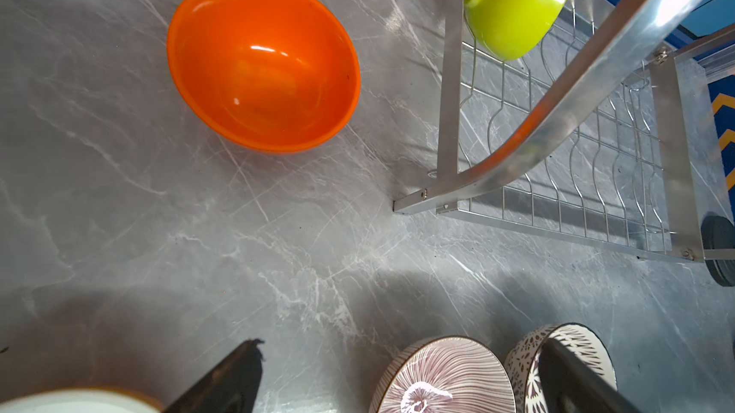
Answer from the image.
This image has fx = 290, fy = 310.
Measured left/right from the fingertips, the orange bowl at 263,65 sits 0.10 meters to the left.
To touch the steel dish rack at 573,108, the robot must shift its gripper 0.07 meters to the right, 0.06 meters up and 0.06 meters forward.
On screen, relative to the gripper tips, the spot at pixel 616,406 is lower.
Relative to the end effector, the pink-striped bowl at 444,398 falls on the right.
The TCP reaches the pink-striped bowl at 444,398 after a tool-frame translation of 0.03 meters to the right, 0.16 meters down and 0.07 meters forward.
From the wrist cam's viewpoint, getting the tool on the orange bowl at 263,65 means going up.
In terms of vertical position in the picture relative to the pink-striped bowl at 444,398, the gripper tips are further up.
